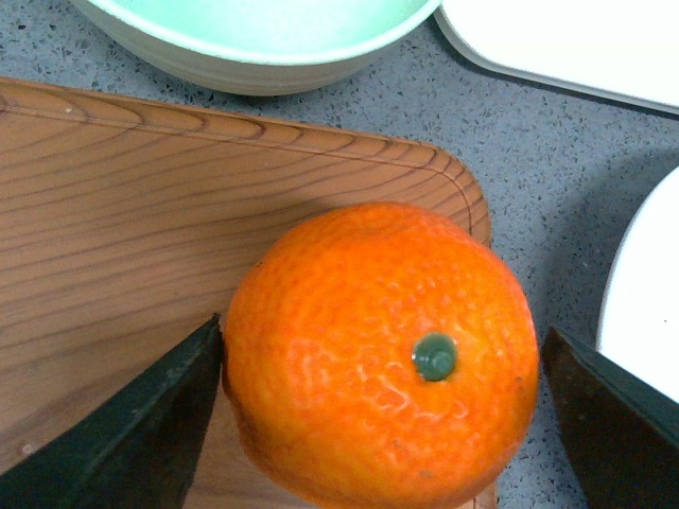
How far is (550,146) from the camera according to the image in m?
0.198

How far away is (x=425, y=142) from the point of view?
0.169 metres

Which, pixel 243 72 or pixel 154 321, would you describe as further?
pixel 154 321

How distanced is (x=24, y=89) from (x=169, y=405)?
0.117 metres

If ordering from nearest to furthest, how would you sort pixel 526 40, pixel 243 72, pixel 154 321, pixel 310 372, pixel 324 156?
pixel 310 372 → pixel 243 72 → pixel 154 321 → pixel 324 156 → pixel 526 40

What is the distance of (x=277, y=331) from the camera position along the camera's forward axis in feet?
0.254

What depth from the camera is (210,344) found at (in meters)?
0.091

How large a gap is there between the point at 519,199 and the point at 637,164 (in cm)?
7.8

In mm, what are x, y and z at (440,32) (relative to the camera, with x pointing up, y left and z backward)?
(105, -47, -192)

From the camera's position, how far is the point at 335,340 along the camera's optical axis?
2.87 inches

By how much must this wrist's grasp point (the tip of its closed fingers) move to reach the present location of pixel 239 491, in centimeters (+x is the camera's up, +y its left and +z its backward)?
(-5.1, 4.0, -2.5)

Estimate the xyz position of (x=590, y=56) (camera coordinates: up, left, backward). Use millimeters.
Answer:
(102, -126, -210)

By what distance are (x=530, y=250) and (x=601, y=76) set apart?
0.100 metres

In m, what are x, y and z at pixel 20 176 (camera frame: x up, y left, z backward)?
(0.025, 0.095, -0.125)

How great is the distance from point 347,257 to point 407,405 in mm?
28

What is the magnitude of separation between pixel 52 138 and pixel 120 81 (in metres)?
0.033

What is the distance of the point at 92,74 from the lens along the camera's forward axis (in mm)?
145

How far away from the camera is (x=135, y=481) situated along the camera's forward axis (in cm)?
6.6

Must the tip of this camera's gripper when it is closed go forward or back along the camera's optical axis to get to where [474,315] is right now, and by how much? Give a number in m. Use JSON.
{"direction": "back", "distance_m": 0.024}

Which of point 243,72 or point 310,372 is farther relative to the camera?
point 243,72

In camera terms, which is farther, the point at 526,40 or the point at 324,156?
the point at 526,40

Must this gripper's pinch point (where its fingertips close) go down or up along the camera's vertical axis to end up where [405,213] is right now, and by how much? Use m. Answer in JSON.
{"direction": "up", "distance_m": 0.028}

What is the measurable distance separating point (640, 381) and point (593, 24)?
0.212 meters

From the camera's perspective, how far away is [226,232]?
14.0 cm

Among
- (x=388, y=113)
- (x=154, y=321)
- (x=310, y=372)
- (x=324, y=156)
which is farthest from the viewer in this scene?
(x=388, y=113)

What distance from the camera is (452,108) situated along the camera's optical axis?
0.609 feet

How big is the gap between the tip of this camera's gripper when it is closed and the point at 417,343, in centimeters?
2.8
